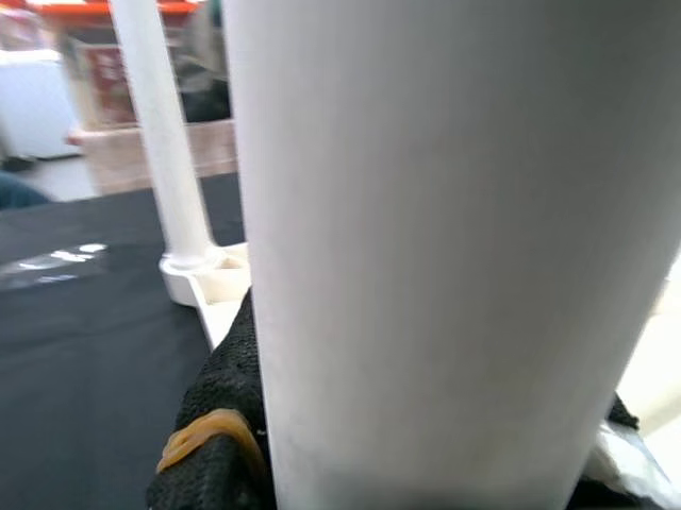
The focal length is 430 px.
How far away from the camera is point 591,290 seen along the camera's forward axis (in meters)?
0.053

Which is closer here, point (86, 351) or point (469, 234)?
point (469, 234)

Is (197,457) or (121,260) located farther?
(121,260)

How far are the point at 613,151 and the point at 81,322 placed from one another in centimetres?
30.6

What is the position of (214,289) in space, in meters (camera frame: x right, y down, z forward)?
(-0.085, 0.026, 0.282)

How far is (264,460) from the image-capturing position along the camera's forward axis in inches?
2.67

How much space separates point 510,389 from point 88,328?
280 mm

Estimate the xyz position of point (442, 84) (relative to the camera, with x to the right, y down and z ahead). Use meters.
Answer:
(0.011, -0.018, 0.046)

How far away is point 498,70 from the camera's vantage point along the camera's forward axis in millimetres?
45

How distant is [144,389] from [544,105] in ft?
0.785

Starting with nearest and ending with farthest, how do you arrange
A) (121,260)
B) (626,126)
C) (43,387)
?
(626,126)
(43,387)
(121,260)

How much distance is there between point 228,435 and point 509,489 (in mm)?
43

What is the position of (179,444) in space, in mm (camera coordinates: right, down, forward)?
(-25, 30, 65)

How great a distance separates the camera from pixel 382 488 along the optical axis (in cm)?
6.4

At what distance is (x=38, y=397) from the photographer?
0.734 ft

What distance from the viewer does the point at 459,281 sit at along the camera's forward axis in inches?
2.02

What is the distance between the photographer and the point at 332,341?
5.7cm

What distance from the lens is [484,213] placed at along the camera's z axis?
0.049 m

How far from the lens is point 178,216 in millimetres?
287

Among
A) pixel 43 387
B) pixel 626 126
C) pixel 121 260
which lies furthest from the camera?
pixel 121 260

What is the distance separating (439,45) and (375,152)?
0.042ft

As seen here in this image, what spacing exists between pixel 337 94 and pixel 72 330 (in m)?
0.284
